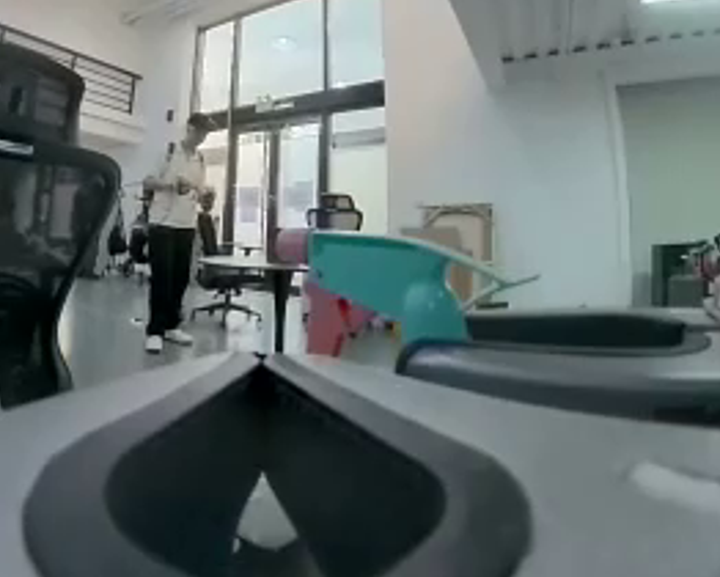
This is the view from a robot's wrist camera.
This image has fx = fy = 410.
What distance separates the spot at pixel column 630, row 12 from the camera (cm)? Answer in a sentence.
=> The estimated depth of the spot at pixel column 630, row 12 from the camera is 280.6 cm.
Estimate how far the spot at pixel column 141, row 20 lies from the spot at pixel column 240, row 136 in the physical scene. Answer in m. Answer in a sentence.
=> The spot at pixel column 240, row 136 and the spot at pixel column 141, row 20 are 2.859 m apart.
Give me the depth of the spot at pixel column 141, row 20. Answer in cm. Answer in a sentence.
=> In this image, the depth of the spot at pixel column 141, row 20 is roughly 503.4 cm.
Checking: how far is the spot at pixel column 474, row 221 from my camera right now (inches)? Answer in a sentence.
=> The range from the camera to the spot at pixel column 474, row 221 is 165.4 in.
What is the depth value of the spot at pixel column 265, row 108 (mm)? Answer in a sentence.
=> The distance between the lens and the spot at pixel column 265, row 108 is 4908 mm.
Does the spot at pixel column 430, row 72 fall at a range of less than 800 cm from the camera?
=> Yes.
